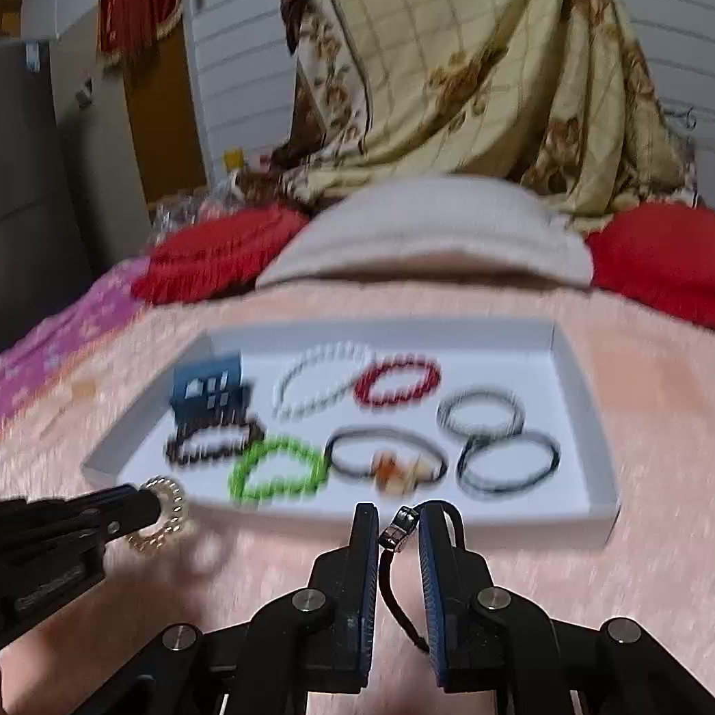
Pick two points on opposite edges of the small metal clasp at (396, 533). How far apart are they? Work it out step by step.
True size ≈ 1.5 cm
Edge pixels: (385, 549), (414, 509)
Size in the image = sqrt((414 - 385)^2 + (549 - 509)^2) = 49 px
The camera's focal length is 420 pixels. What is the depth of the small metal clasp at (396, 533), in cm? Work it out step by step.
Depth = focal length * true size / size in the image = 420 * 1.5 / 49 = 12.9 cm
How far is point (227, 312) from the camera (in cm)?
48.3
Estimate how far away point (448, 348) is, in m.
0.358
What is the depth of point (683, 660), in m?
0.130
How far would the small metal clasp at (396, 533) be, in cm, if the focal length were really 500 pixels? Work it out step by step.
Depth = focal length * true size / size in the image = 500 * 1.5 / 49 = 15.3 cm
